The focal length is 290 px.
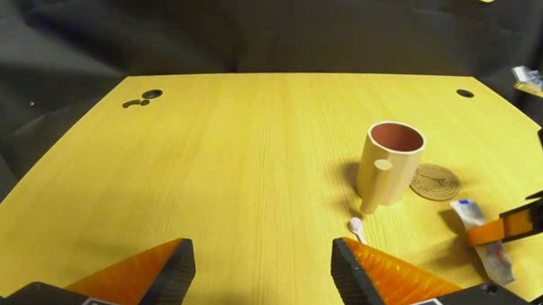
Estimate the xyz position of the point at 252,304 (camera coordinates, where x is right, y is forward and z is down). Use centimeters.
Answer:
(-1.8, 26.8, 18.4)

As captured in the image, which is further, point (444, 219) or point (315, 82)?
point (315, 82)

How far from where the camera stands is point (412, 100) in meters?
0.627

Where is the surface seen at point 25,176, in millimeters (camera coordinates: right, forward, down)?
(-443, 385, 69)

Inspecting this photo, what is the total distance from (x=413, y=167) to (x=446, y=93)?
0.480 meters

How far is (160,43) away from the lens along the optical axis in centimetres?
63.3

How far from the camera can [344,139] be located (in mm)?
508

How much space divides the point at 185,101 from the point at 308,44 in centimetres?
34.0

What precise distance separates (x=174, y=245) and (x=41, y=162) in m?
0.469

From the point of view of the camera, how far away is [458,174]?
41.6 cm

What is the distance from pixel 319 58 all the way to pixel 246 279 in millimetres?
614

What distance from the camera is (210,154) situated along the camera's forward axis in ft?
1.545

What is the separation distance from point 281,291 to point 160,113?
0.463 m

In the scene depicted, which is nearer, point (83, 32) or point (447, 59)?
point (83, 32)

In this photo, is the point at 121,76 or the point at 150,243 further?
the point at 121,76

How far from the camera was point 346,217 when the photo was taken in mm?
368

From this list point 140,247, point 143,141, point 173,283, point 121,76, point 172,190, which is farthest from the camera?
point 121,76

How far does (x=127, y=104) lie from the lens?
0.601 metres

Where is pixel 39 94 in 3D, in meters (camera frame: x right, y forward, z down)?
(-0.626, 0.581, -0.153)

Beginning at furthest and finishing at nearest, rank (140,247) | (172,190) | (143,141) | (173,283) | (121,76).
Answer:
(121,76)
(143,141)
(172,190)
(140,247)
(173,283)

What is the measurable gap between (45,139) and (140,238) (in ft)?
1.784

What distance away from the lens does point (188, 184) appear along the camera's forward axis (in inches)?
16.26

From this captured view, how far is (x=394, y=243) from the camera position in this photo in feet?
1.070
